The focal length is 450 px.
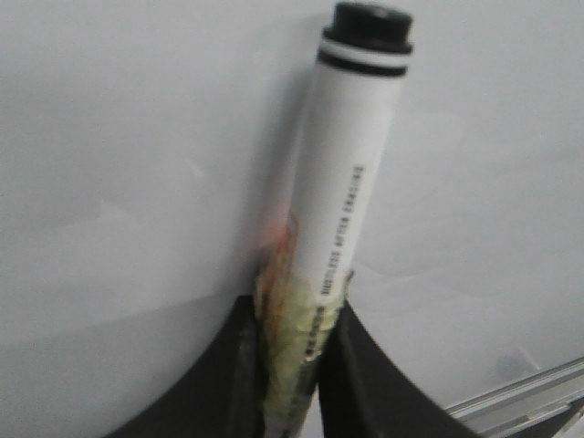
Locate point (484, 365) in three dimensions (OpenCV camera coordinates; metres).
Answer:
(0.088, 0.075, 0.208)

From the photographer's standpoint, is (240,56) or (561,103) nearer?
(240,56)

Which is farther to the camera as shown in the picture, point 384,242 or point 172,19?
point 384,242

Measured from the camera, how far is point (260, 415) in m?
0.100

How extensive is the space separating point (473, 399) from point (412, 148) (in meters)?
0.175

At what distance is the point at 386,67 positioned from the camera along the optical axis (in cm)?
7.1

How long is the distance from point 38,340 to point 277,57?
0.083 metres

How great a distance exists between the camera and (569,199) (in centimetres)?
15.2

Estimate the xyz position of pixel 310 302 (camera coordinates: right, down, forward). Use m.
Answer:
(0.004, 0.020, 0.089)

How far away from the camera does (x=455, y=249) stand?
0.143 metres

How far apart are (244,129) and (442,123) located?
0.050 metres

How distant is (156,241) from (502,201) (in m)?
0.102

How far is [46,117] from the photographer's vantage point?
0.248 ft

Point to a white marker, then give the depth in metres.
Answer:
[342, 195], 0.080 metres

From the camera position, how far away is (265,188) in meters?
0.101

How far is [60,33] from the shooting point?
7.0cm

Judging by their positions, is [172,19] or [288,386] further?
[288,386]

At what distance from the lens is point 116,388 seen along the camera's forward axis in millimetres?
123
